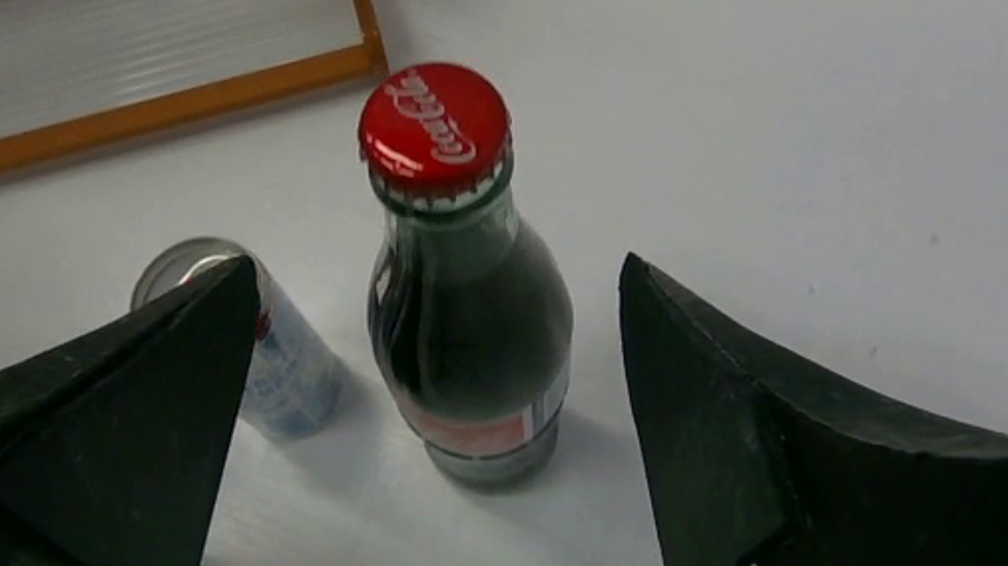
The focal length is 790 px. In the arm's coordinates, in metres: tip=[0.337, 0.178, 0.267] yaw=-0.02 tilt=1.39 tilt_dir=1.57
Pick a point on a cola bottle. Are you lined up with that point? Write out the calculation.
Cola bottle: pixel (471, 319)
Spot straight below the gripper: (465, 372)
Gap right in the image ≈ 0.003 m
Gap up in the image ≈ 0.007 m
Image right, in the arm's axes = (cos(yaw), sin(yaw)) = (cos(-0.02), sin(-0.02)) = (1.000, -0.020)
Image up, in the arm's axes = (-sin(yaw), cos(yaw)) = (0.020, 1.000)
Move = gap right × image right + gap up × image up = 0.003 × (1.000, -0.020) + 0.007 × (0.020, 1.000) = (0.003, 0.007) m
Goal = tip + move = (0.337, 0.178) + (0.003, 0.007) = (0.340, 0.185) m
Distance to move = √(0.003² + 0.007²) = 0.008 m
Lined up (within 0.02 m)? 0.008 < 0.02, so yes
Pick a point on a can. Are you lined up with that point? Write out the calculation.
Can: pixel (293, 375)
Spot straight below the gripper: (465, 372)
Gap right in the image ≈ -0.084 m
Gap up in the image ≈ 0.033 m
Image right, in the arm's axes = (cos(yaw), sin(yaw)) = (cos(-0.02), sin(-0.02)) = (1.000, -0.020)
Image up, in the arm's axes = (-sin(yaw), cos(yaw)) = (0.020, 1.000)
Move = gap right × image right + gap up × image up = -0.084 × (1.000, -0.020) + 0.033 × (0.020, 1.000) = (-0.083, 0.035) m
Goal = tip + move = (0.337, 0.178) + (-0.083, 0.035) = (0.254, 0.213) m
Distance to move = √((-0.083)² + 0.035²) = 0.090 m
Lined up (within 0.02 m)? 0.090 ≥ 0.02, so no
